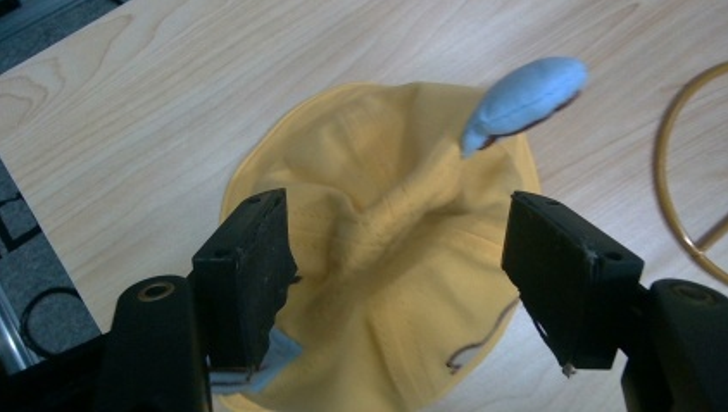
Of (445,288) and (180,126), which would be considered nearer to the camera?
(445,288)

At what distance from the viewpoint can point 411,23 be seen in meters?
0.253

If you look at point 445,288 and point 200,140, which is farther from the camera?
point 200,140

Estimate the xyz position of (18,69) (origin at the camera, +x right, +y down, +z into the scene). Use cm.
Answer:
(-23.2, -9.1, 25.0)

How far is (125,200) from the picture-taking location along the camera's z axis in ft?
0.789

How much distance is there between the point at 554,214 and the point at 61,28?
47.38 inches

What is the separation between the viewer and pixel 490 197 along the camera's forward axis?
0.437 ft

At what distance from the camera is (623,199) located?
24.1cm

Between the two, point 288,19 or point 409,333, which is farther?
point 288,19

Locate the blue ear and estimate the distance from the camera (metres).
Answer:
(525, 90), 0.097 metres

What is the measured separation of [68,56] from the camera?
25.1 cm

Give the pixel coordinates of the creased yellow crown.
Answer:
(378, 171)

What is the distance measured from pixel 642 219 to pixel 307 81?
23.6cm

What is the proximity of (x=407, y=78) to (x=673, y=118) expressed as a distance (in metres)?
0.175

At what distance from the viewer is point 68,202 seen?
0.240 meters

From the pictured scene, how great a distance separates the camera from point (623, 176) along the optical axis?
24.2 centimetres

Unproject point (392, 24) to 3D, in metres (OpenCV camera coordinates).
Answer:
(0.019, -0.123, 0.253)

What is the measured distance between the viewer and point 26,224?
2.831ft

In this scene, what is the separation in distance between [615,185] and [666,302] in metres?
0.215
